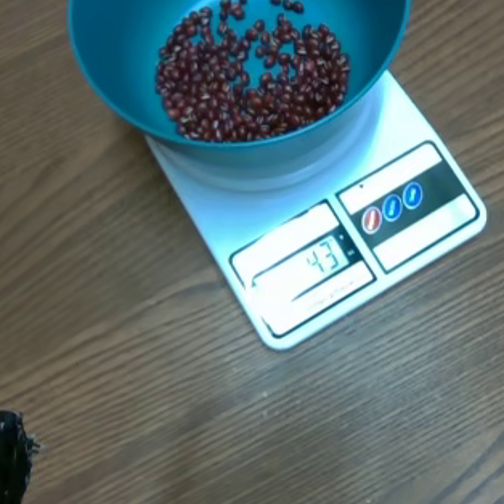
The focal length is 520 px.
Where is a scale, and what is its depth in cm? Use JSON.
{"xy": [321, 230], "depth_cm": 30.6}
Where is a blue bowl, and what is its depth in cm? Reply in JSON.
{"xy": [132, 2], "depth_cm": 29.3}
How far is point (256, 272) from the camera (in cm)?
30.2
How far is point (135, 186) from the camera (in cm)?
34.3
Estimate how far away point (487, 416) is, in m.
0.293
